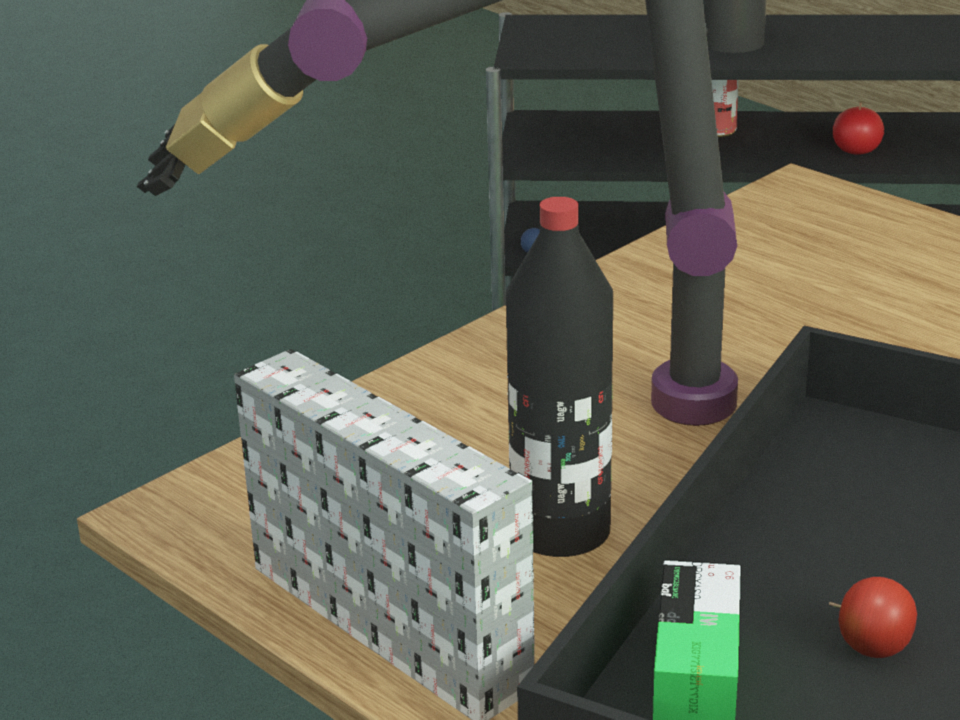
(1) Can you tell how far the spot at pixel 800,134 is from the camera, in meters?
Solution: 2.57
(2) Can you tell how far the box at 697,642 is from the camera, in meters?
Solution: 1.26
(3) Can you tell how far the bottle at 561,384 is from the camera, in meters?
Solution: 1.39
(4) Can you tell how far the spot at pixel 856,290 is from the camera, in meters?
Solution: 1.89
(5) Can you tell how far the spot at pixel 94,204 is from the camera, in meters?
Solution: 3.97
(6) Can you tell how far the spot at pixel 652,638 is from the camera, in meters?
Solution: 1.37
